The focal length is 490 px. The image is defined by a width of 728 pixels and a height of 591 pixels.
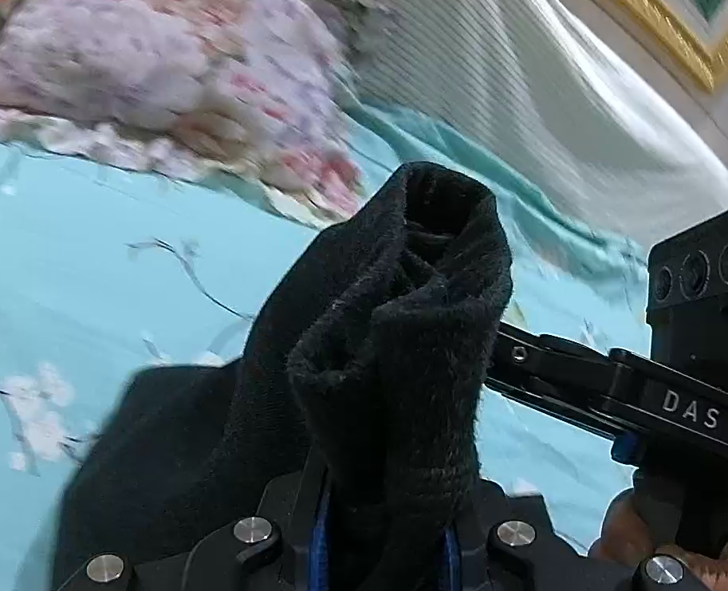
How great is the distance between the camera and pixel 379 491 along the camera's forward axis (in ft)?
0.310

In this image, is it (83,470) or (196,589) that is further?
(83,470)

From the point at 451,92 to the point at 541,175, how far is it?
0.204 m

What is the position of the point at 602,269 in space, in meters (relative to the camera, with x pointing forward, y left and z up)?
(0.722, -0.379, 0.043)

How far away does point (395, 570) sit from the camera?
91 mm

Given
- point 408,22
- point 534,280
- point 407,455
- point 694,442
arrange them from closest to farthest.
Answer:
point 407,455, point 694,442, point 408,22, point 534,280

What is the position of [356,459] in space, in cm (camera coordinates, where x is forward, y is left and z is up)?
(9.2, 0.2, -3.2)

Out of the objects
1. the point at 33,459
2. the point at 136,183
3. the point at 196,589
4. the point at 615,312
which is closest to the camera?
the point at 196,589

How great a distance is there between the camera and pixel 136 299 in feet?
1.018

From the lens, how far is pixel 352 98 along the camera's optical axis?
1.840 feet

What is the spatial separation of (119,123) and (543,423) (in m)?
0.485

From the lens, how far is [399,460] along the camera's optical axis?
0.288 ft

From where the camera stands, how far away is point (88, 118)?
0.381m

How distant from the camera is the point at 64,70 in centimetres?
35.0

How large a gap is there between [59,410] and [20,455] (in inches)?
1.47

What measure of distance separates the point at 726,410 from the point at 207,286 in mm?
329

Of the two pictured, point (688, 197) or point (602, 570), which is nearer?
point (602, 570)

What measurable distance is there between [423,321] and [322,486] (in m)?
0.042

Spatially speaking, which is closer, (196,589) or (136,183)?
(196,589)

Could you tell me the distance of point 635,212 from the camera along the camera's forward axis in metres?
0.790

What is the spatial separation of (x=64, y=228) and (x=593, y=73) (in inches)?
28.06

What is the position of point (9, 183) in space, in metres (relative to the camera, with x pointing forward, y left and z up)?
(0.303, 0.274, 0.088)

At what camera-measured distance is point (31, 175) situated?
0.321 m
